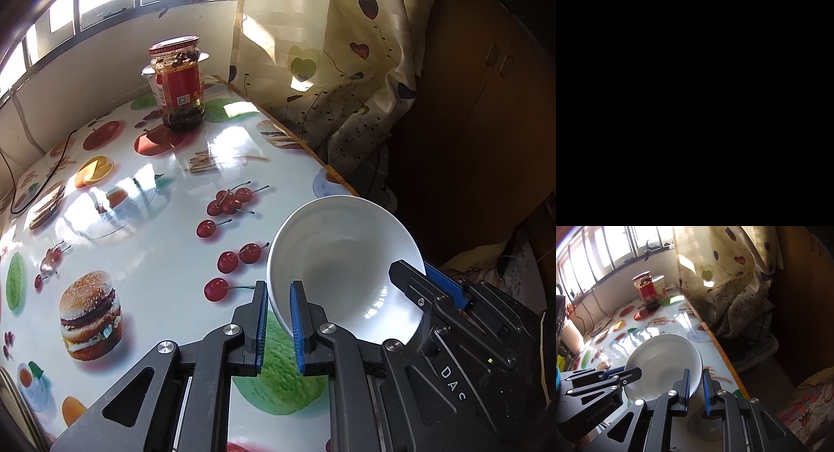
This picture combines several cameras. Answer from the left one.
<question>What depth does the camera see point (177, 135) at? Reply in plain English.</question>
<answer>The camera is separated from point (177, 135) by 25.4 cm.</answer>
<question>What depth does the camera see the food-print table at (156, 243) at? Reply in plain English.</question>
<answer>The camera is separated from the food-print table at (156, 243) by 17.6 cm.</answer>
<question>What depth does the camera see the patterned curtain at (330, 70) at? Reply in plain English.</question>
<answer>The camera is separated from the patterned curtain at (330, 70) by 32.1 cm.</answer>
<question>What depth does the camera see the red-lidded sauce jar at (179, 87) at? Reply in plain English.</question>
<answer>The camera is separated from the red-lidded sauce jar at (179, 87) by 20.1 cm.</answer>
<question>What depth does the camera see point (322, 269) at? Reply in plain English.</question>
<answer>The camera is separated from point (322, 269) by 15.3 cm.</answer>
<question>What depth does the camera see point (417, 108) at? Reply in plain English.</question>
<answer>The camera is separated from point (417, 108) by 55.1 cm.</answer>
